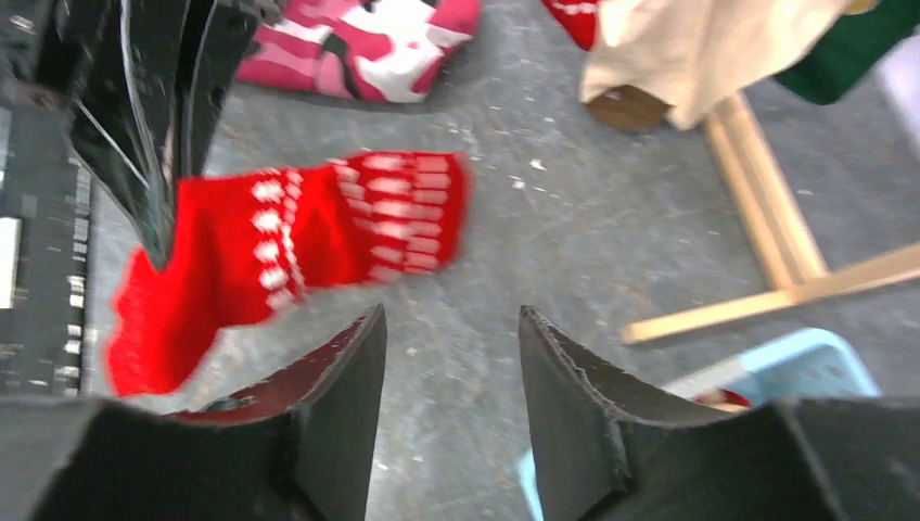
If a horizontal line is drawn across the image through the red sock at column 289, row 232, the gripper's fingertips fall below it.
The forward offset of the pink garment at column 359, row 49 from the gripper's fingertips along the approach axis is 28.5 centimeters.
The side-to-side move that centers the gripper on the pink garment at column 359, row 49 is 7.7 centimeters left.
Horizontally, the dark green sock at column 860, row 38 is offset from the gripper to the right.
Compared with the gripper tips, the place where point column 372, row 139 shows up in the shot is higher.
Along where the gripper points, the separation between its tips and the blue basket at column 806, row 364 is 5.5 centimeters.
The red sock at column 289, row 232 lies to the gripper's left.
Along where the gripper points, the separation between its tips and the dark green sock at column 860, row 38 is 20.9 centimeters.
